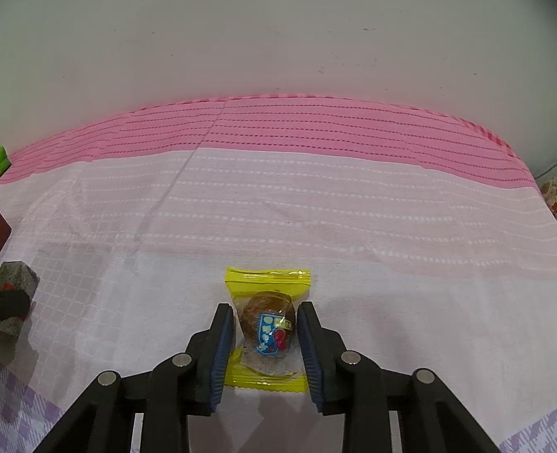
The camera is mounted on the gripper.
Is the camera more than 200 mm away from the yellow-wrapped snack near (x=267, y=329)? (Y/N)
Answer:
N
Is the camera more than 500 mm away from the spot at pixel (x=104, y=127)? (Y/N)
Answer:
N
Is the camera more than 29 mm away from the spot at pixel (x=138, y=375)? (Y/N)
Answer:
Y
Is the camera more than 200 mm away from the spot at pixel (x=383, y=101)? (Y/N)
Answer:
Y
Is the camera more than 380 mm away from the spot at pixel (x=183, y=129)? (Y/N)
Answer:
N
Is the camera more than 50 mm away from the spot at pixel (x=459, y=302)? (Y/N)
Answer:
Y
